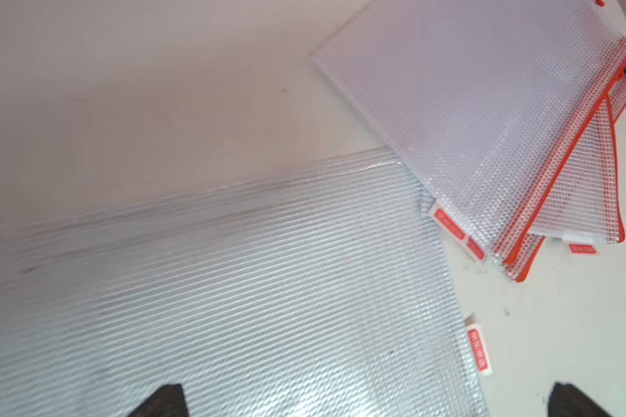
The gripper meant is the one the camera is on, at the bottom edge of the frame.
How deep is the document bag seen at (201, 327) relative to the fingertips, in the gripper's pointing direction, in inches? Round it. 3 in
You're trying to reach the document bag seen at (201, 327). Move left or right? left
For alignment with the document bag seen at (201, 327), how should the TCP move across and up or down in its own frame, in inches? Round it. 3 in to the left and 2 in down
